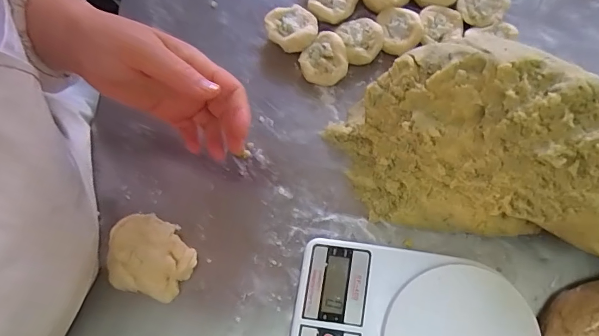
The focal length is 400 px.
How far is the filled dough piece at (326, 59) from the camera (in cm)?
41.8
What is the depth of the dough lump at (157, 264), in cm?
36.2
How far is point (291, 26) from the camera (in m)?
0.41
